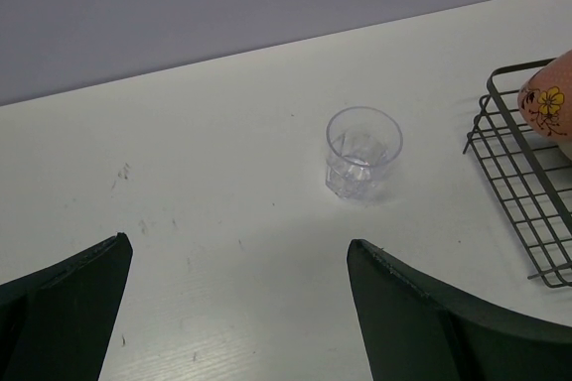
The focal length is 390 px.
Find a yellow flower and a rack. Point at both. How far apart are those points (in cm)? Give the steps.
Yellow flower: pixel (550, 99), depth ≈ 38.6 cm
Rack: pixel (542, 179), depth ≈ 37.5 cm
Difference in the image plane ≈ 8.2 cm
Depth difference = 38.6 − 37.5 = 1.1 cm
Total distance = √(difference in the image plane² + depth difference²) = √(8.2² + 1.1²) = 8.3 cm
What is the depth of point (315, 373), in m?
0.39
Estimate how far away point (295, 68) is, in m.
0.60
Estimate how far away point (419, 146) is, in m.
0.52
